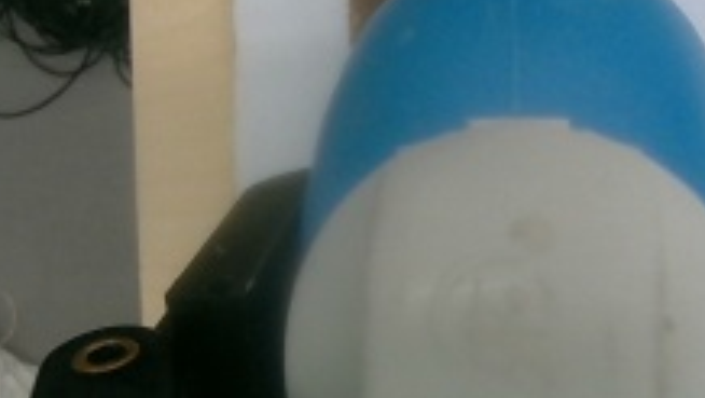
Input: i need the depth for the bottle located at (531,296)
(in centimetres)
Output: 6 cm
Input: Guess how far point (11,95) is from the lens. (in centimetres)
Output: 137 cm
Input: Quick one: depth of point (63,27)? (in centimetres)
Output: 129 cm
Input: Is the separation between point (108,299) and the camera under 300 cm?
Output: yes
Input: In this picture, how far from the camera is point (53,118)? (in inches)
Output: 53 in
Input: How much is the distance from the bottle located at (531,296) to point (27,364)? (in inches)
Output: 55 in
